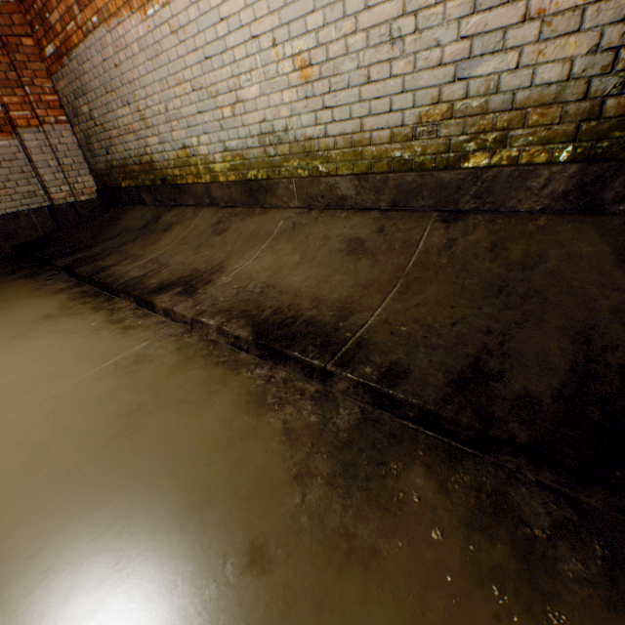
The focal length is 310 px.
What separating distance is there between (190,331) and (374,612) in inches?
67.1

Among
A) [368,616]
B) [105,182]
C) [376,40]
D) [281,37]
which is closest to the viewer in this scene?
[368,616]

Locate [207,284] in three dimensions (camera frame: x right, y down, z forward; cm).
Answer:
(-78, -21, 233)

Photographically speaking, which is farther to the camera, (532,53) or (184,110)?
(184,110)

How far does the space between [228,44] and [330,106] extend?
44.5 inches

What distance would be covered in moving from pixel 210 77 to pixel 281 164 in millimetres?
1050

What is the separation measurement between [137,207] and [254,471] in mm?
4509

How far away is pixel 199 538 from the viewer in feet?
3.04

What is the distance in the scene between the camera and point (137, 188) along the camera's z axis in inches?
174

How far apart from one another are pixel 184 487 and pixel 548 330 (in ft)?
5.00

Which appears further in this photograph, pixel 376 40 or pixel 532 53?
pixel 376 40

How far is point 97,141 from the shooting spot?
4.72 meters

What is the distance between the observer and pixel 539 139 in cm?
170

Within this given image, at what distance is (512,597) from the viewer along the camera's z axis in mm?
729

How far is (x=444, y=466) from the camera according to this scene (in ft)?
3.37

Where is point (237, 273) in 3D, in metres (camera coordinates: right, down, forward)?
(-0.57, -0.29, 2.38)

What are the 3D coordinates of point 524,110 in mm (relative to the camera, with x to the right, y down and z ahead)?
(1144, -1086, 1684)

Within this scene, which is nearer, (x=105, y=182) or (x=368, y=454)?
(x=368, y=454)

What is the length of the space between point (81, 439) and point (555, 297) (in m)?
2.16

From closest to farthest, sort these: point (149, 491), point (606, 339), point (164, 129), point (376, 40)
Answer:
point (149, 491), point (606, 339), point (376, 40), point (164, 129)

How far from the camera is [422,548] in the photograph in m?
0.83

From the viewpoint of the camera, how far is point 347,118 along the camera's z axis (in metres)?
2.28

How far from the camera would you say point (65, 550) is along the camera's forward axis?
0.94m
